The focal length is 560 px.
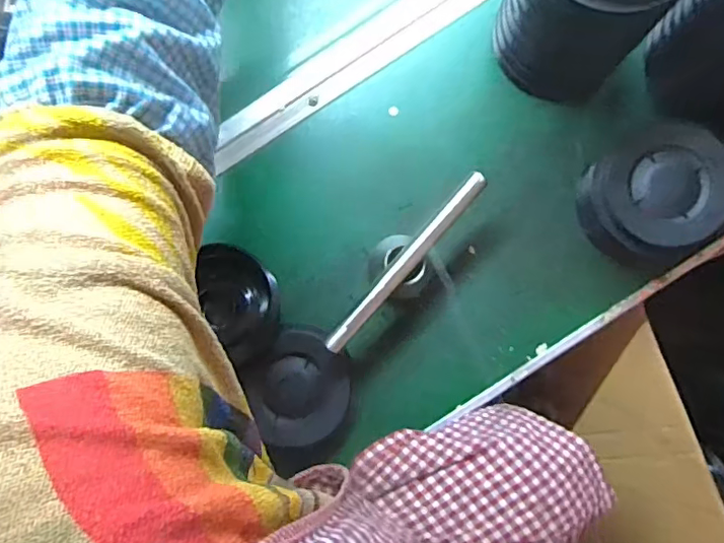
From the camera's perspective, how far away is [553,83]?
0.55 m

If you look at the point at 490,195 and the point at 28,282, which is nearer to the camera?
the point at 28,282

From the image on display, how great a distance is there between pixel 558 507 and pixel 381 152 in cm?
36.4

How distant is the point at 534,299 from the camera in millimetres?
565

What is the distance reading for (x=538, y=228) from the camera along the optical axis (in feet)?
1.85

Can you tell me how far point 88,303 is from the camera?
223 mm

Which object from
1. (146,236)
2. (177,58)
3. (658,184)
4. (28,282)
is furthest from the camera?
(658,184)

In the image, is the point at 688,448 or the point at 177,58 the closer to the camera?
the point at 177,58

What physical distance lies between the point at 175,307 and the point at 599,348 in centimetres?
51.7

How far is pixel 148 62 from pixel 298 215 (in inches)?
10.85

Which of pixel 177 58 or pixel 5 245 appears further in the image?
pixel 177 58

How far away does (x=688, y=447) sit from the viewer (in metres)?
0.59

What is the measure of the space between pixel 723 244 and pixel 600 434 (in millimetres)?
235

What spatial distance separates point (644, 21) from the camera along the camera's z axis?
1.591 ft

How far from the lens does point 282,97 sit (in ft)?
1.85

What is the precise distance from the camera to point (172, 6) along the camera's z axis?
0.32 meters

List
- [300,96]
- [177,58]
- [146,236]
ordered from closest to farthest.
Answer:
1. [146,236]
2. [177,58]
3. [300,96]

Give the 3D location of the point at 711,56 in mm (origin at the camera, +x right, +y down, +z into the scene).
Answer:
(342, -210, 580)

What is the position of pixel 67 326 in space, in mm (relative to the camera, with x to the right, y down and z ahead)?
(-113, 21, 210)

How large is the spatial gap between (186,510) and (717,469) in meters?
0.63

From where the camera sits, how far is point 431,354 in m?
0.56

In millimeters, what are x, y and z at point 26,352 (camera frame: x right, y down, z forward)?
(-125, 30, 203)

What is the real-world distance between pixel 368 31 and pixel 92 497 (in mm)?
521
